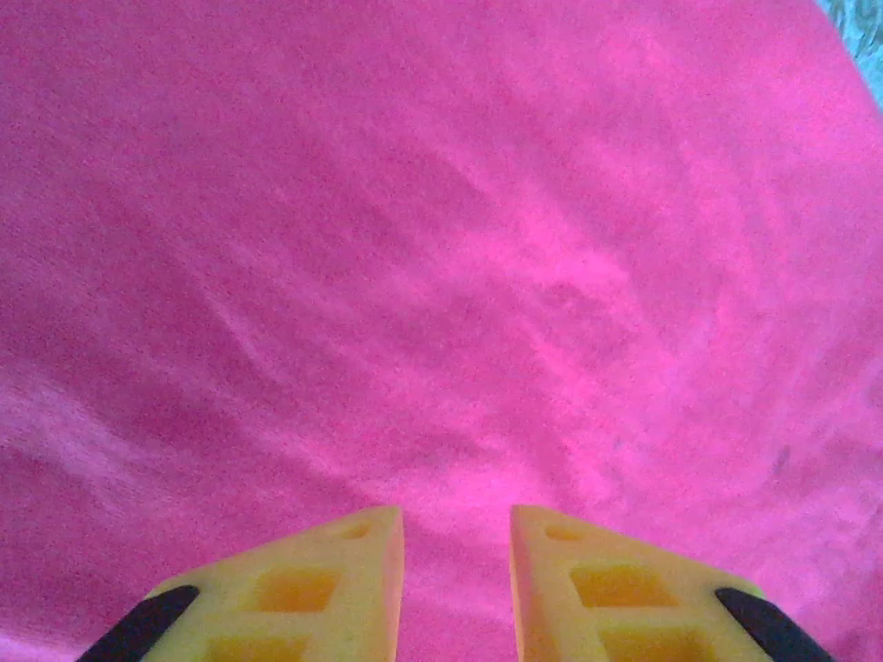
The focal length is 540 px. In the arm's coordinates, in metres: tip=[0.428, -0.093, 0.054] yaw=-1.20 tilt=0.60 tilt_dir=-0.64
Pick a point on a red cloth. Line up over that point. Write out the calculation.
Red cloth: pixel (451, 261)
Where the gripper would land: (377, 465)
Gap right in the picture ≈ 0.018 m
Gap up in the picture ≈ 0.046 m
Picture right, in the arm's axes = (cos(yaw), sin(yaw)) = (cos(-1.20), sin(-1.20)) = (0.362, -0.932)
Picture up, in the arm's axes = (-sin(yaw), cos(yaw)) = (0.932, 0.362)
Move = gap right × picture right + gap up × picture up = 0.018 × (0.362, -0.932) + 0.046 × (0.932, 0.362) = (0.049, 0.000) m
New position = tip + move = (0.428, -0.093) + (0.049, 0.000) = (0.477, -0.093) m
Length of the move = √(0.049² + 0.000²) = 0.049 m
Lined up to begin with (within 0.02 m)? 0.049 ≥ 0.02, so no
